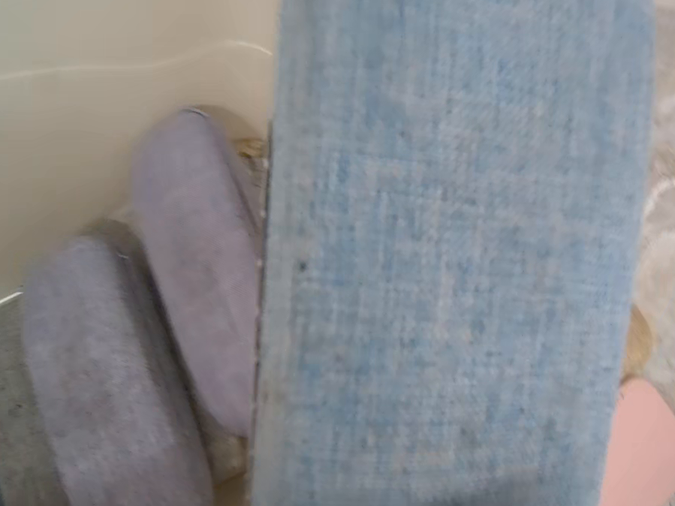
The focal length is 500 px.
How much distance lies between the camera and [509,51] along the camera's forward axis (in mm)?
63

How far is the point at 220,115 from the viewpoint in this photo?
29.7 cm

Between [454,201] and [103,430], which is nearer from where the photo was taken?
[454,201]

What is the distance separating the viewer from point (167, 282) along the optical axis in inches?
10.15

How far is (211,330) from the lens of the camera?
0.791ft

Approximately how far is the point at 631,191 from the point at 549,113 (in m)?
0.017

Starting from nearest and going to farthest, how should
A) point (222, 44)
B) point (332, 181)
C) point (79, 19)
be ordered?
point (332, 181)
point (79, 19)
point (222, 44)

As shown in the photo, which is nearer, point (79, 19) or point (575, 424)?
point (575, 424)

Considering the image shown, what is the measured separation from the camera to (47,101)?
0.822 ft

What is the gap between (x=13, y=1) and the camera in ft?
0.698

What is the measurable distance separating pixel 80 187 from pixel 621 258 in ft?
0.970

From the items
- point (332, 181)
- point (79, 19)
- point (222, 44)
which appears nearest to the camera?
point (332, 181)

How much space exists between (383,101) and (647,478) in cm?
31.7

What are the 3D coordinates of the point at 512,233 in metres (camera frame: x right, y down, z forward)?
(0.023, -0.002, 0.064)

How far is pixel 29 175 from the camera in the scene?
279 mm

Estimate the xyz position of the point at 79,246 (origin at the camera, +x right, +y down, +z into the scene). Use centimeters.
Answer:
(-13.1, -0.2, 28.1)

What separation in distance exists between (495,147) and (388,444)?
0.038 metres

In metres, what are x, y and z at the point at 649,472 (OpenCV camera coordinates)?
(0.191, 0.126, 0.278)

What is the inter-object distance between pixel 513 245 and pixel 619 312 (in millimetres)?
20

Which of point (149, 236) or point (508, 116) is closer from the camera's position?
point (508, 116)

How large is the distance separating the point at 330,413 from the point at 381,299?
0.014 meters

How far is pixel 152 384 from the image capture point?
25.1cm

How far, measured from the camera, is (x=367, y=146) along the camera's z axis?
0.202ft
